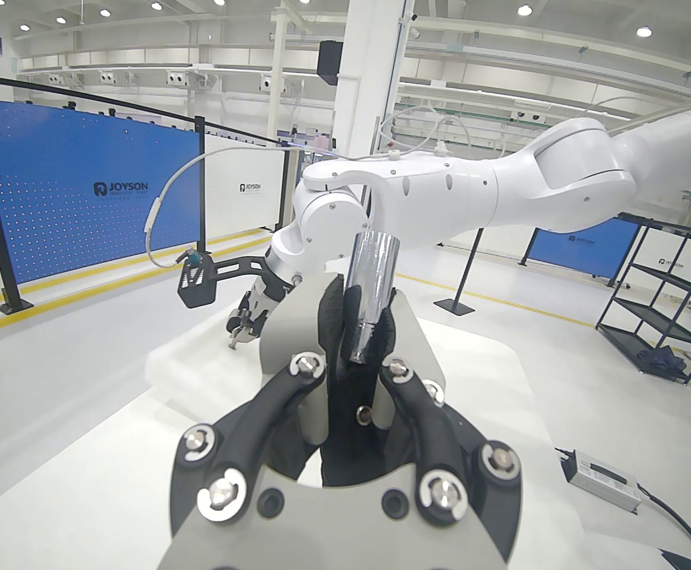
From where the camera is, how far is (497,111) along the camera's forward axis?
17.674 feet

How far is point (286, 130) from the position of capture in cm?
550.7

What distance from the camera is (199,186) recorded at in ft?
8.46

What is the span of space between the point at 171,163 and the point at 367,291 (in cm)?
269.1

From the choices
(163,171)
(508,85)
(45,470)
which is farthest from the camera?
(508,85)

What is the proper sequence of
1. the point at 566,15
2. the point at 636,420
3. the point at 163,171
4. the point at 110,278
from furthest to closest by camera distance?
the point at 566,15 → the point at 163,171 → the point at 110,278 → the point at 636,420

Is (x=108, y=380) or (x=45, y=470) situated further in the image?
(x=108, y=380)

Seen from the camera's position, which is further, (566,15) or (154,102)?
(154,102)

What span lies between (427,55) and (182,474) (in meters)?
6.83

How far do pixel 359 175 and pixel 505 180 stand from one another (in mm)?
162

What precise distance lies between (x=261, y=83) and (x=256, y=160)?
3.25 m

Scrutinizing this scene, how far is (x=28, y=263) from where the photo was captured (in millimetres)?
1492

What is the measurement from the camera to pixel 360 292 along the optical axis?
0.12 meters

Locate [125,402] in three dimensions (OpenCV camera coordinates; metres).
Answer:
(-0.864, 0.460, 1.066)

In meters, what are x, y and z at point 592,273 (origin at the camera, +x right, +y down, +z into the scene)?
(4.005, -0.194, 4.678)

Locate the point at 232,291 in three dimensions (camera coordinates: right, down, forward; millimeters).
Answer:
(-853, 50, 2166)

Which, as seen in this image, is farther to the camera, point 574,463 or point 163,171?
point 163,171

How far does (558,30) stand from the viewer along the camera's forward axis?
4.28 m

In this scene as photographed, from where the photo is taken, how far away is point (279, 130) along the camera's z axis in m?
5.49

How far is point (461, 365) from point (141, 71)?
286.28 inches

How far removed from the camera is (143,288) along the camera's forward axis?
197.2 centimetres

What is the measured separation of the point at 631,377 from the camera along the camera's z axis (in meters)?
1.99

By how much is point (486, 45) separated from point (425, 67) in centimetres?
107.3
